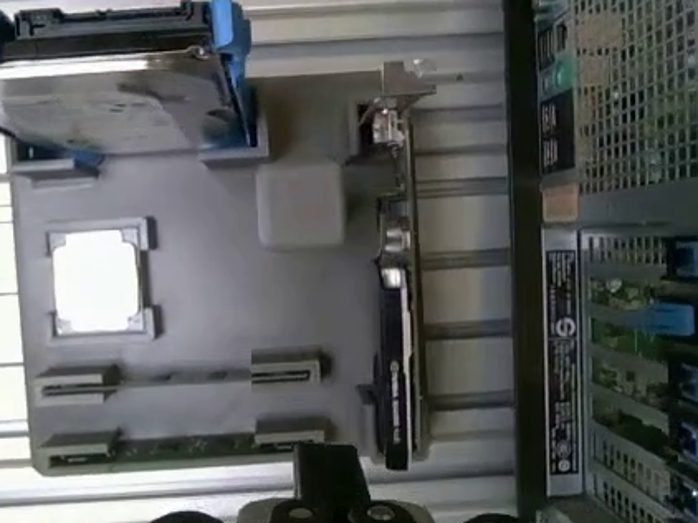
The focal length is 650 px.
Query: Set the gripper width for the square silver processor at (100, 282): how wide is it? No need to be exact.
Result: 5 centimeters.
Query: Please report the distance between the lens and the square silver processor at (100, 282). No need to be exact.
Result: 34 centimeters.
